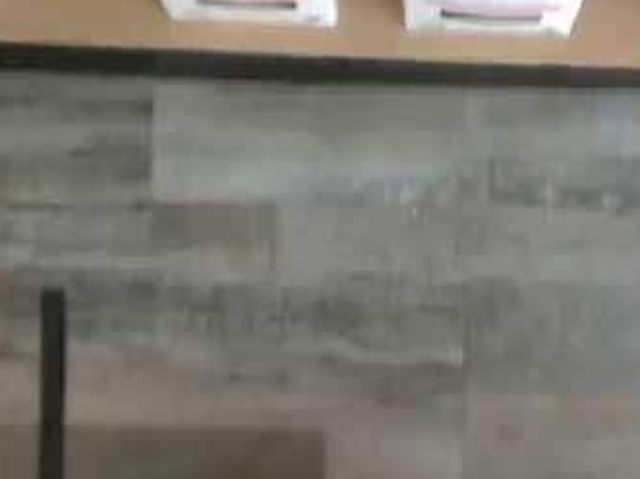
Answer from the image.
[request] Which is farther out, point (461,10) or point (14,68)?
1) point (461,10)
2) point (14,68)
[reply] 2
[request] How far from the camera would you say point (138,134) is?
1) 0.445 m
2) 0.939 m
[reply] 2
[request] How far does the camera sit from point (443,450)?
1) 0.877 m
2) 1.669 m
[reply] 1
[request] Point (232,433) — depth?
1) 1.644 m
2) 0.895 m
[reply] 2
